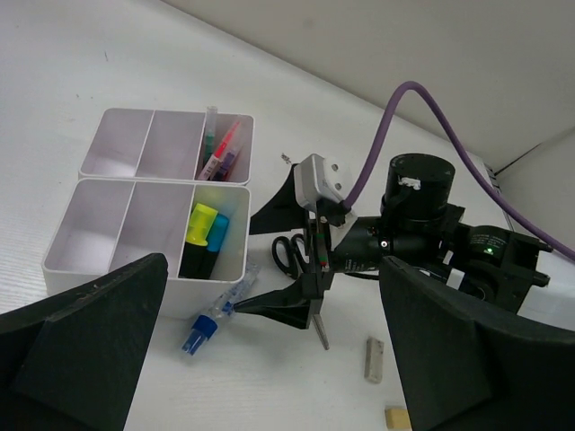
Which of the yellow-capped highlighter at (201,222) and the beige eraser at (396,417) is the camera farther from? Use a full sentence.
When the yellow-capped highlighter at (201,222) and the beige eraser at (396,417) are compared by camera distance, the farther is the beige eraser.
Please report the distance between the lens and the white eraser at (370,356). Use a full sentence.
The white eraser at (370,356) appears at a camera distance of 455mm.
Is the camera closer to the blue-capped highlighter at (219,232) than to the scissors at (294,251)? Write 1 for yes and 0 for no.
1
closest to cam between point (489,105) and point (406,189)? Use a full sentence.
Out of point (489,105) and point (406,189), closest to the camera is point (406,189).
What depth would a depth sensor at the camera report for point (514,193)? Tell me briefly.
Point (514,193) has a depth from the camera of 957mm.
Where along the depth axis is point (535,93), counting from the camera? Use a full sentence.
From where the picture was taken, point (535,93) is about 771mm away.
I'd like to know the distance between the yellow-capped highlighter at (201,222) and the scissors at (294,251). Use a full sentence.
The estimated distance from the scissors at (294,251) to the yellow-capped highlighter at (201,222) is 181mm.
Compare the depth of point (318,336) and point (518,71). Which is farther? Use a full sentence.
Comparing how far point (318,336) and point (518,71) are from the camera, the farther is point (518,71).
